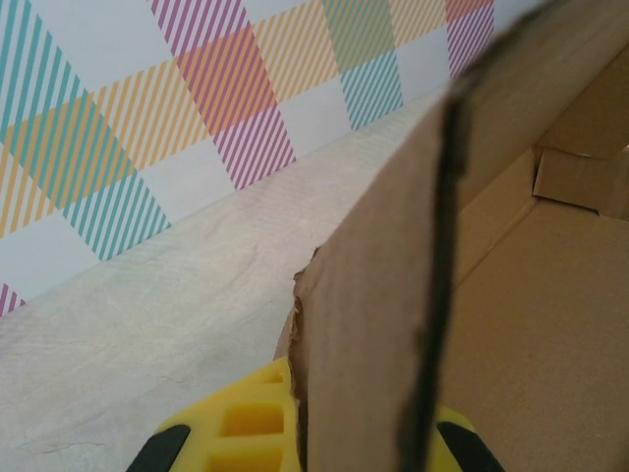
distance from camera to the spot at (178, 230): 44.7 centimeters
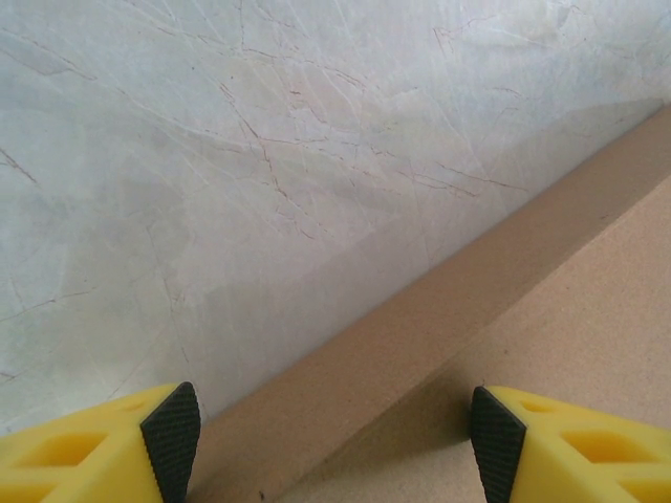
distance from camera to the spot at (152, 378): 10.9 centimeters
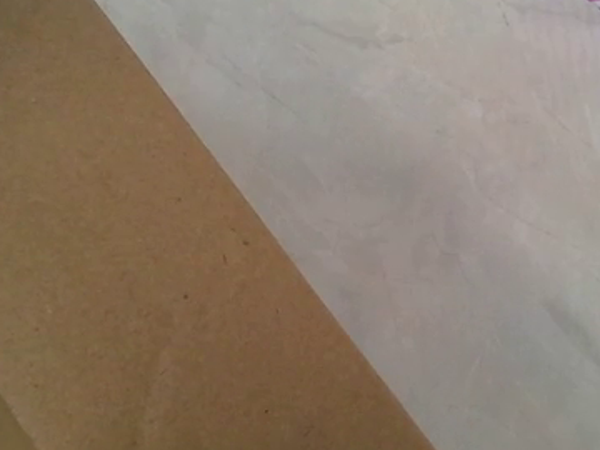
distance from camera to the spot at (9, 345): 10.1 centimeters
